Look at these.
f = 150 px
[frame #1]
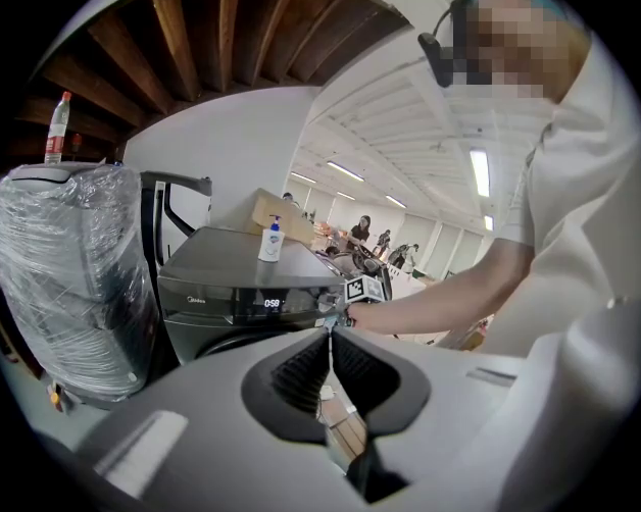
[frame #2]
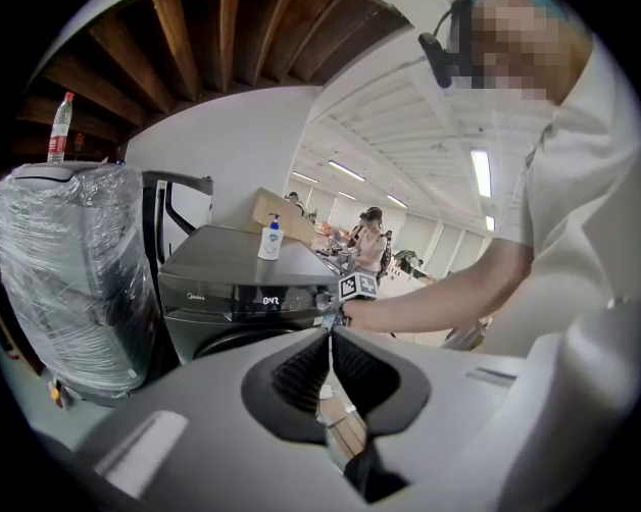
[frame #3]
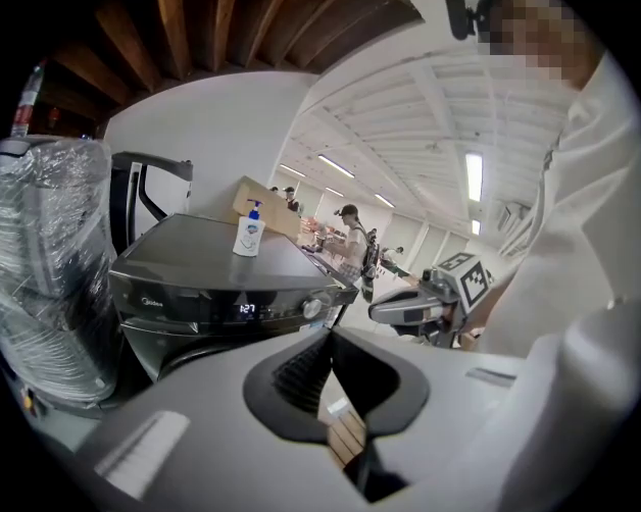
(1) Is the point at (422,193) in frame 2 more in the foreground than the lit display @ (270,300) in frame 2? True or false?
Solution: false
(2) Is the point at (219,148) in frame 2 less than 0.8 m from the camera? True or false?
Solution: false
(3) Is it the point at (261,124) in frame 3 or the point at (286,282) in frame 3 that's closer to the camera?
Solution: point at (286,282) in frame 3
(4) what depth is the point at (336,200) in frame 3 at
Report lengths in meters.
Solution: 5.42
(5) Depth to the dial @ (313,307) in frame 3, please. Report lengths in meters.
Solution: 0.43
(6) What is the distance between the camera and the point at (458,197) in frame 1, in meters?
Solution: 2.69
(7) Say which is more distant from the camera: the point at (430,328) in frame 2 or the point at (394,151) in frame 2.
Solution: point at (394,151) in frame 2
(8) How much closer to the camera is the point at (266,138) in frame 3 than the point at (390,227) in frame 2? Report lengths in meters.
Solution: 3.86
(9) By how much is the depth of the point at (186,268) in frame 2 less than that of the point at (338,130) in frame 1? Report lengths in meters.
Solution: 1.91
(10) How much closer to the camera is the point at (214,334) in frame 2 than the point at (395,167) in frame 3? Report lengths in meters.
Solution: 2.57
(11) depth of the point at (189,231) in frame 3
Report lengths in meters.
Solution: 0.43
